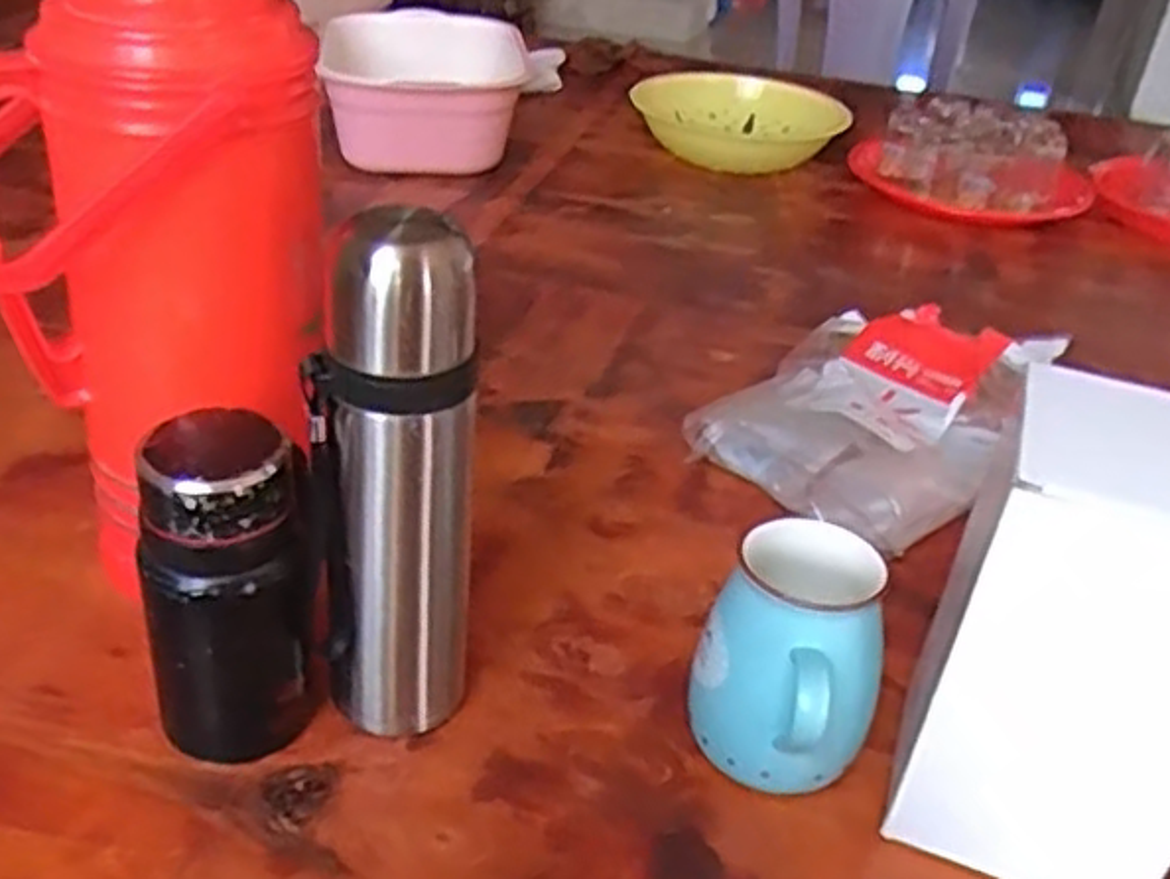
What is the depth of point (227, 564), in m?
0.47
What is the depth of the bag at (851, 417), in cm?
76.2
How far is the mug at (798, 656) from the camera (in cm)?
50.8
